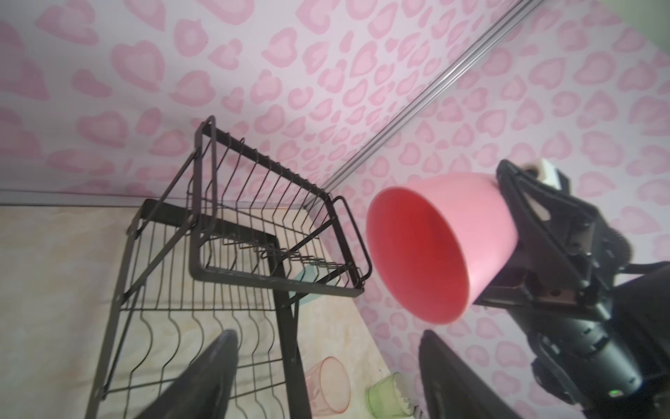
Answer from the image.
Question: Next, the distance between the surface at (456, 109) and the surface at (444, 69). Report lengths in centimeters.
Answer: 11.4 cm.

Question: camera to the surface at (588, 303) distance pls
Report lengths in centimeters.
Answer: 14.5 cm.

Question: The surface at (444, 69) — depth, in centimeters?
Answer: 68.7 cm.

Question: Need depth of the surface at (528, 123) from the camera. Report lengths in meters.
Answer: 0.621 m.

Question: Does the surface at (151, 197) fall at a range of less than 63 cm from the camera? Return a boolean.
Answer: True

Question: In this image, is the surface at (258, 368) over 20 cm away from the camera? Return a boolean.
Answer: True

